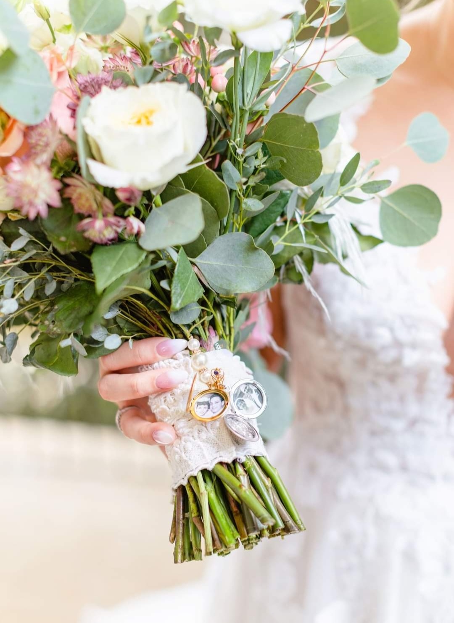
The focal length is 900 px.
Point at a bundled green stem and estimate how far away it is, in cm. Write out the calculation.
Location: (231, 509)
Opposite edges: (170, 531), (287, 492)
Apparent size = sqrt((287 - 170)^2 + (531 - 492)^2) = 123 px
Physical size ≈ 8.4 cm
Distance = focal length * physical size / apparent size = 900 * 8.4 / 123 = 61.5 cm
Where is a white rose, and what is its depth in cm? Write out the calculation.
Location: (143, 134)
Opposite edges: (87, 161), (204, 111)
Apparent size = sqrt((204 - 87)^2 + (161 - 111)^2) = 127 px
Physical size ≈ 7.3 cm
Distance = focal length * physical size / apparent size = 900 * 7.3 / 127 = 51.7 cm
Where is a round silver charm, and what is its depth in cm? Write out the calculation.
Location: (248, 399)
Opposite edges: (240, 379), (256, 417)
Apparent size = sqrt((256 - 240)^2 + (417 - 379)^2) = 41 px
Physical size ≈ 2.8 cm
Distance = focal length * physical size / apparent size = 900 * 2.8 / 41 = 61.5 cm
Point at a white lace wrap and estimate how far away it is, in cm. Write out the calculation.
Location: (195, 431)
Opposite edges: (200, 469), (207, 353)
Apparent size = sqrt((207 - 200)^2 + (469 - 353)^2) = 116 px
Physical size ≈ 8.1 cm
Distance = focal length * physical size / apparent size = 900 * 8.1 / 116 = 62.8 cm
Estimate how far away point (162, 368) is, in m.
0.637
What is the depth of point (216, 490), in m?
0.619
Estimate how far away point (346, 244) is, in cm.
70.5
